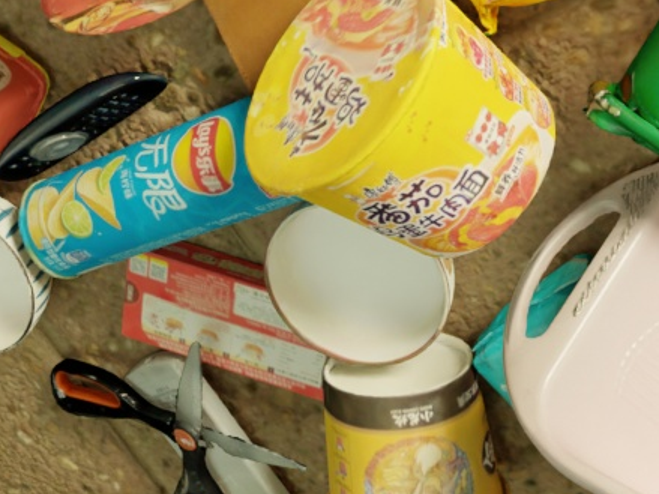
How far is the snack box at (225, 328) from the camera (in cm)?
91.5
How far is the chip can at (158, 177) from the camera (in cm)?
84.7
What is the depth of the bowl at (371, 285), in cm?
83.0
